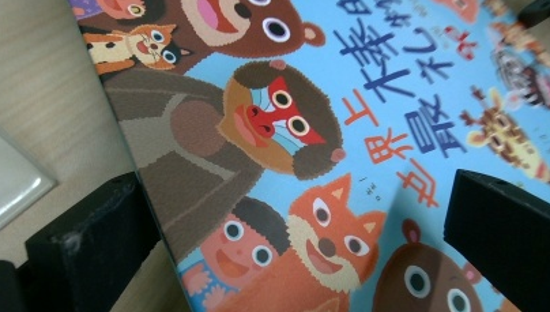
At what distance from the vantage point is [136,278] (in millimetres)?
108

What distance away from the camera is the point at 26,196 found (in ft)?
0.35

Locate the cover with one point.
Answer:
[366, 117]

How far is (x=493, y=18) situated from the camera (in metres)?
0.19

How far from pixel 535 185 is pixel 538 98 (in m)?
0.07

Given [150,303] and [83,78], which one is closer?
[150,303]

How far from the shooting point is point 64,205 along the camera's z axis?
0.11 meters

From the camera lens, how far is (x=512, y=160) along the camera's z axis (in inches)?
5.34

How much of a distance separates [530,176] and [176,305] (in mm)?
163

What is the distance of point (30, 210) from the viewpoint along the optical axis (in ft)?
0.35

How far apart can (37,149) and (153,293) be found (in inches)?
2.81

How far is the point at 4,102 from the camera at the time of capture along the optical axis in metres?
0.12

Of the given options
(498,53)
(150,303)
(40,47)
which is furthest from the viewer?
(498,53)

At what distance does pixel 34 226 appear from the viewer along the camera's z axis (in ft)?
0.34

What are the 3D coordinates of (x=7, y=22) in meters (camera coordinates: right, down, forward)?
(-0.116, -0.058, 0.128)

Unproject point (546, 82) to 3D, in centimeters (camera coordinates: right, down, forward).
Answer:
(16.7, -4.5, 18.0)

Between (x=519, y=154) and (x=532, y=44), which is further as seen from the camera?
(x=532, y=44)

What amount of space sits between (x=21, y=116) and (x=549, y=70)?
0.29 m
